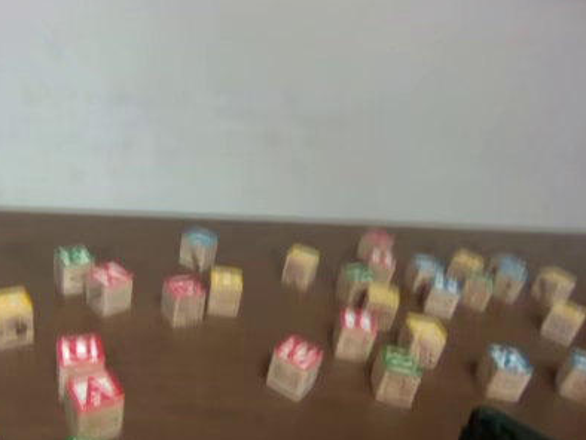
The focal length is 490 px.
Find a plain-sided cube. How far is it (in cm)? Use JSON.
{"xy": [298, 354], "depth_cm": 37.1}
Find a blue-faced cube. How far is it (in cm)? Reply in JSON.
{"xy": [506, 369], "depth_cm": 40.0}
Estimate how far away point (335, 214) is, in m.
0.705
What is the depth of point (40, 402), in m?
0.329
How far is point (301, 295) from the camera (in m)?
0.511
